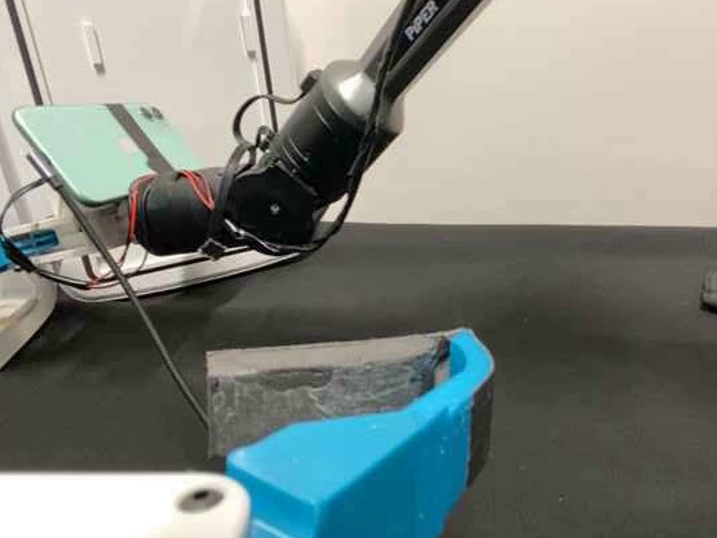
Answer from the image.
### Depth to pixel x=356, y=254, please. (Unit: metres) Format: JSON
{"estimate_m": 0.691}

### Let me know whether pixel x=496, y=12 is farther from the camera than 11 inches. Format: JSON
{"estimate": true}

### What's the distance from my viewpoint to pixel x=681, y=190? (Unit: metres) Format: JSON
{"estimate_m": 0.669}

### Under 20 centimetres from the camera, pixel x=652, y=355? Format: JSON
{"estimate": false}

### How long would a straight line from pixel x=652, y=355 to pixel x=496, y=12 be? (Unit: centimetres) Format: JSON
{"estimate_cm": 39.5}

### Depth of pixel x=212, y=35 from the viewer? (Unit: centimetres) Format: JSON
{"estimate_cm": 57.9}

